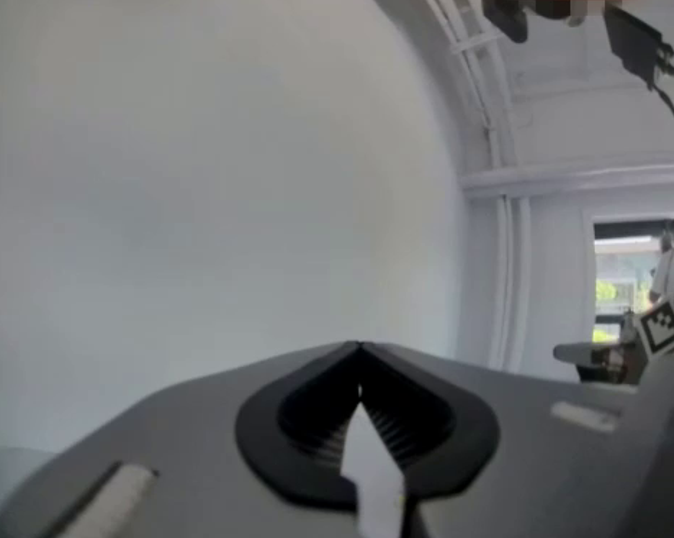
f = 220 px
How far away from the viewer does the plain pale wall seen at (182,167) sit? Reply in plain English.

It's 30.2 centimeters away.

